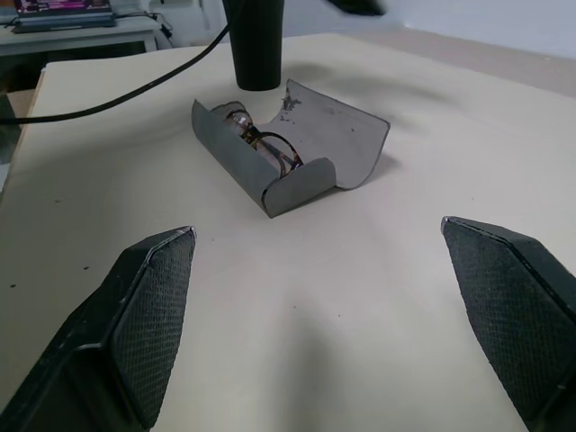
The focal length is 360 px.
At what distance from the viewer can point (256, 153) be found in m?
0.239

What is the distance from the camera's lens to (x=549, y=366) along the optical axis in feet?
0.203

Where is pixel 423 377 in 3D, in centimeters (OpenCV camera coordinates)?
(5.7, 6.6, 14.3)

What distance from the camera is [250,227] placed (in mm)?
228

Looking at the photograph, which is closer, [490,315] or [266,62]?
[490,315]

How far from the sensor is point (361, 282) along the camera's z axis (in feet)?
0.610

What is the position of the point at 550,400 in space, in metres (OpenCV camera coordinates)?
(0.047, 0.033, 0.062)

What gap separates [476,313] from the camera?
0.277 feet

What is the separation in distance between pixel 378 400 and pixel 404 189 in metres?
0.158

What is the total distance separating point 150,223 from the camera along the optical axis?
0.233 meters

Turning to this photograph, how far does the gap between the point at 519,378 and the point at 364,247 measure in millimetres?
140

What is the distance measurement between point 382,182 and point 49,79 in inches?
21.28

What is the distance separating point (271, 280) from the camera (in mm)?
189

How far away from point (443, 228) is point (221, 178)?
0.200 meters

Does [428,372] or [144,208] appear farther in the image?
[144,208]

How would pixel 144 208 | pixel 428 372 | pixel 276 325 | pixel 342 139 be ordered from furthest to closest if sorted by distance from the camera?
pixel 342 139, pixel 144 208, pixel 276 325, pixel 428 372

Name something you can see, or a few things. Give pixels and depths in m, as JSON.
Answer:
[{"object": "black cup", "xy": [256, 45], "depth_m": 0.432}]

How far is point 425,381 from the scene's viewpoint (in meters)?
0.142
